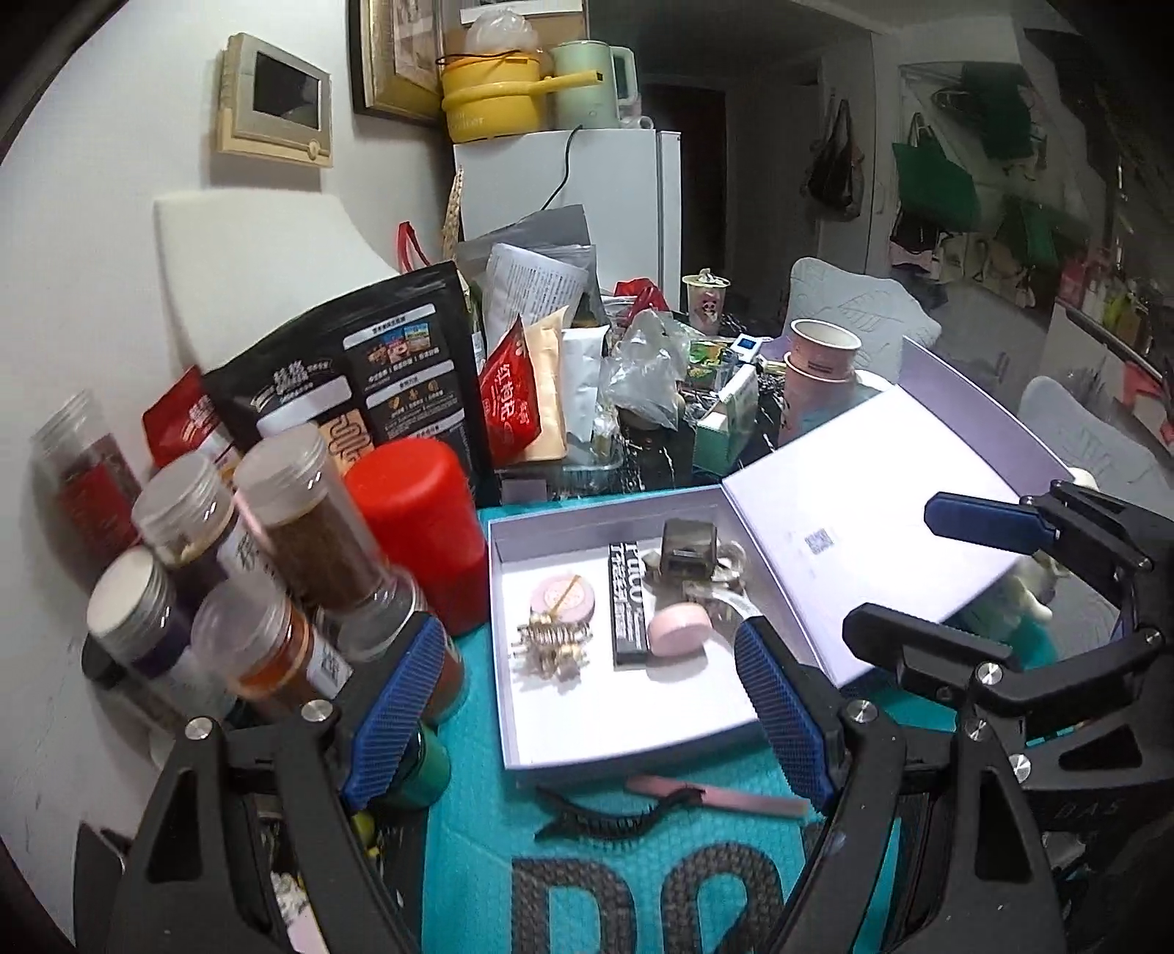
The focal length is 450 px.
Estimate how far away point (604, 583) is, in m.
0.404
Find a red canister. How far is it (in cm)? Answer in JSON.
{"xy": [417, 528], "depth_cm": 29.4}
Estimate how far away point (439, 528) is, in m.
0.308
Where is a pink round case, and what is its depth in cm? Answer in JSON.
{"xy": [677, 627], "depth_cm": 31.1}
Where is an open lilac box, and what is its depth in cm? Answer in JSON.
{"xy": [624, 723], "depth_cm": 30.3}
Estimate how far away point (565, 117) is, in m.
0.749
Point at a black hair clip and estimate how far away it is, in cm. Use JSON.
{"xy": [607, 823], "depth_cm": 23.9}
